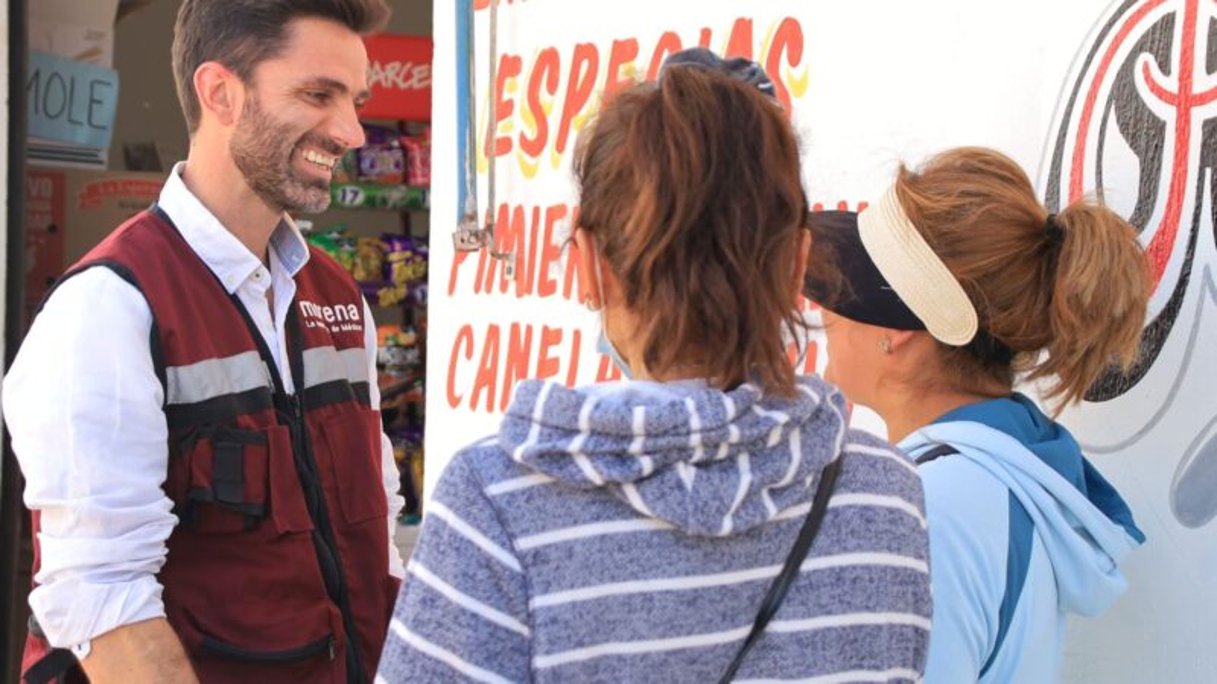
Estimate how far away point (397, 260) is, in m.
5.762
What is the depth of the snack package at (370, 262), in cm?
574.2
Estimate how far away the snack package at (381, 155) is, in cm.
576.2
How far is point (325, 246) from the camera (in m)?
5.691
